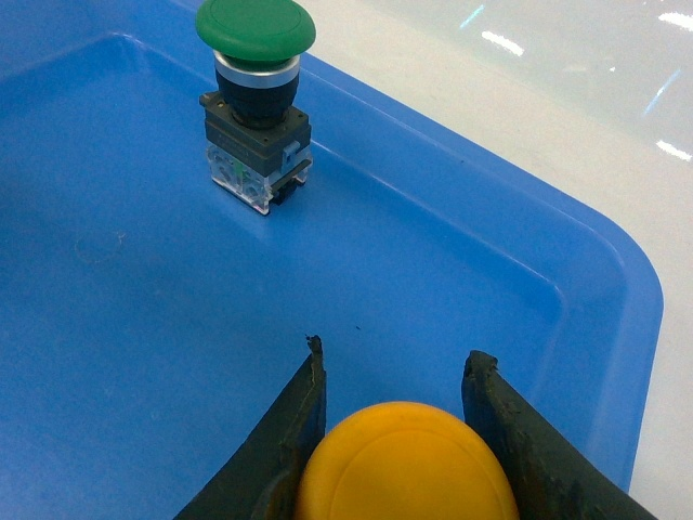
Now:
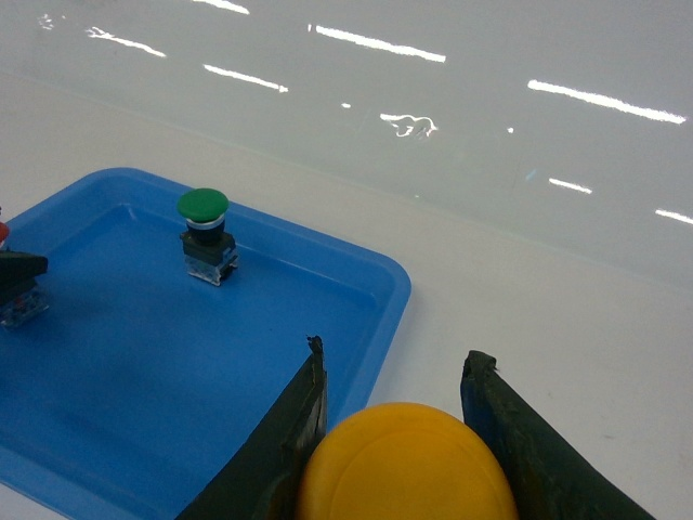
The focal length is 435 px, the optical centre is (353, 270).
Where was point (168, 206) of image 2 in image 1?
[199, 49]
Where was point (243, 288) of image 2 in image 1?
[311, 229]
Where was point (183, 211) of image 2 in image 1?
[208, 32]
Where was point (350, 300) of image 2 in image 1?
[513, 291]
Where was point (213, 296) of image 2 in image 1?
[253, 233]
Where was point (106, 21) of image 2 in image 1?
out of view
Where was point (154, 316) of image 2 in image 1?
[130, 257]
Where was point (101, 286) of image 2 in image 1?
[46, 176]
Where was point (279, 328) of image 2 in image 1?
[374, 329]
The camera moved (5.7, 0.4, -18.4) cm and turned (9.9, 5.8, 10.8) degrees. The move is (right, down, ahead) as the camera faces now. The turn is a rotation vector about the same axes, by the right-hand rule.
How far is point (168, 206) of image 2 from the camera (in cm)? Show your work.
Match in image 1: (199, 49)
Lens distortion: small
Without the rotation = (199, 49) rotated by (-9.9, -5.8, -10.8) degrees = (128, 164)
Parallax in y = 164 - 206 = -42 px
Pixels from centre = 164 - 270 = -106 px
Depth = (focal length * move down - pixels from centre * move ahead) / parallax = (435 * 0.4 - (-106) * (-18.4)) / (-42) = (174 - 1950.4) / (-42) = -1776.4 / (-42) = 42.3 cm
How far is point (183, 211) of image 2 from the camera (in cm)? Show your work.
Match in image 1: (208, 32)
Lens distortion: small
Without the rotation = (208, 32) rotated by (-9.9, -5.8, -10.8) degrees = (135, 147)
Parallax in y = 147 - 211 = -64 px
Pixels from centre = 147 - 270 = -123 px
Depth = (focal length * move down - pixels from centre * move ahead) / parallax = (435 * 0.4 - (-123) * (-18.4)) / (-64) = (174 - 2263.2) / (-64) = -2089.2 / (-64) = 32.6 cm
